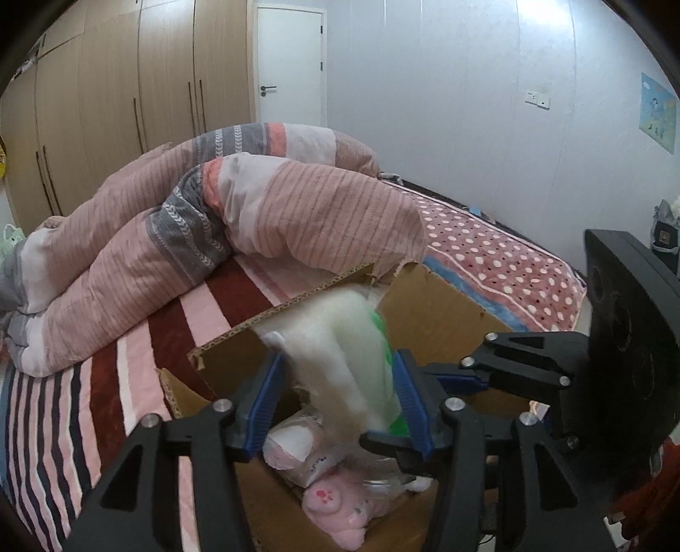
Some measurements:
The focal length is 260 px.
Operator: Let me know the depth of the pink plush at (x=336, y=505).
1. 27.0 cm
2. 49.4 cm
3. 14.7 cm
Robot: 3. 14.7 cm
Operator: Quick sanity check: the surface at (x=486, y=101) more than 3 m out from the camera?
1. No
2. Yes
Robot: 1. No
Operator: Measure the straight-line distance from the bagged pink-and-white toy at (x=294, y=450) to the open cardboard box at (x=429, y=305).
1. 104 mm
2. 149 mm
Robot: 2. 149 mm
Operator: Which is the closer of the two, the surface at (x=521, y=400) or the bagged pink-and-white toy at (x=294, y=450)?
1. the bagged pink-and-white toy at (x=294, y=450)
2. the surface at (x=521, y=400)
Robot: 2. the surface at (x=521, y=400)
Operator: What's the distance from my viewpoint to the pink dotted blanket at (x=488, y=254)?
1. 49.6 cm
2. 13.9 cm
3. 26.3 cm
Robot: 1. 49.6 cm
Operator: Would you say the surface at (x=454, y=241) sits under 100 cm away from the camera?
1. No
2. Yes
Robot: 2. Yes
